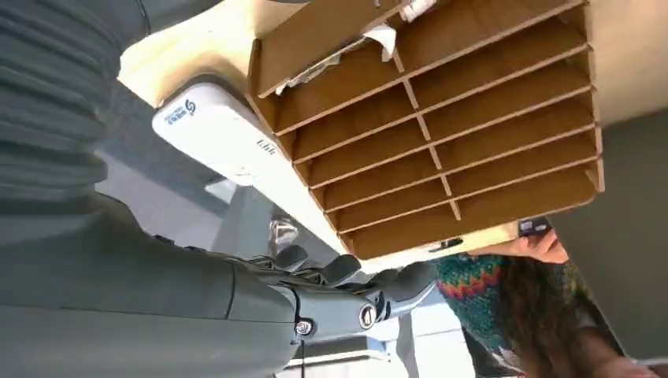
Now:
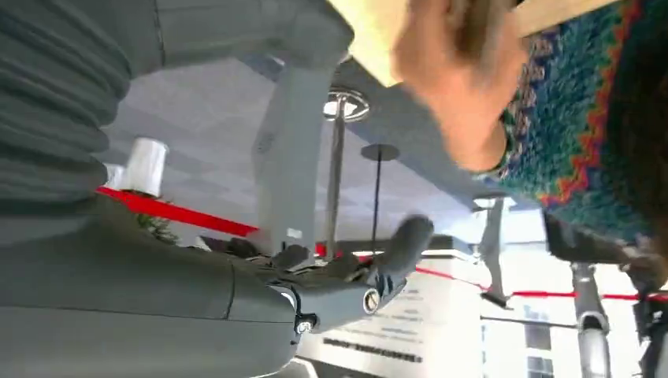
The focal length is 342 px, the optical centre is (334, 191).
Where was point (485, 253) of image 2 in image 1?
[405, 356]
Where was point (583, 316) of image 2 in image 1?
out of view
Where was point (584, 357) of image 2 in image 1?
out of view
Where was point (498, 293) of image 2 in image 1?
out of view
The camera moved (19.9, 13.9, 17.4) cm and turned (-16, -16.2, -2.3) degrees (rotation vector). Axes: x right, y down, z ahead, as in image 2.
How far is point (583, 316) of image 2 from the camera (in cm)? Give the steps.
In image 1: out of view, so can't triangulate
Depth ≈ 140.5 cm
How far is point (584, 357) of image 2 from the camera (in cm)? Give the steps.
In image 1: out of view, so can't triangulate
Depth ≈ 135.6 cm
